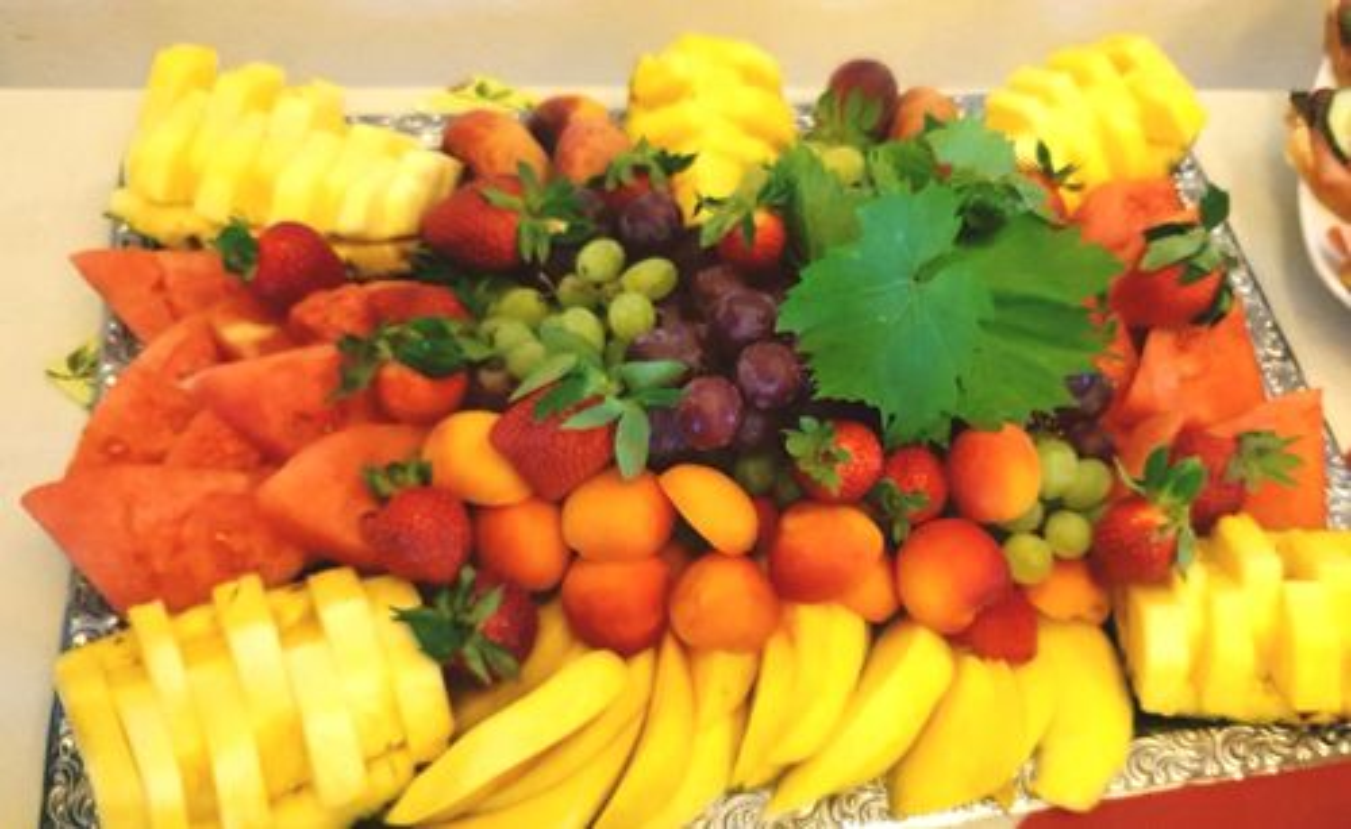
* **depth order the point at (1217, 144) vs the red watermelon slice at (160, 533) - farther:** the point at (1217, 144)
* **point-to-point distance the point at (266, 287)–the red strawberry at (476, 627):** 8 inches
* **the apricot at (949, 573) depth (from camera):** 35 inches
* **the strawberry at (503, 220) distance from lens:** 38 inches
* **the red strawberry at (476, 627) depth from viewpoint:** 34 inches
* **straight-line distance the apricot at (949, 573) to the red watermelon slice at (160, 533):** 13 inches
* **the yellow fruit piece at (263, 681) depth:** 34 inches
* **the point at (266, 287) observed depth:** 38 inches
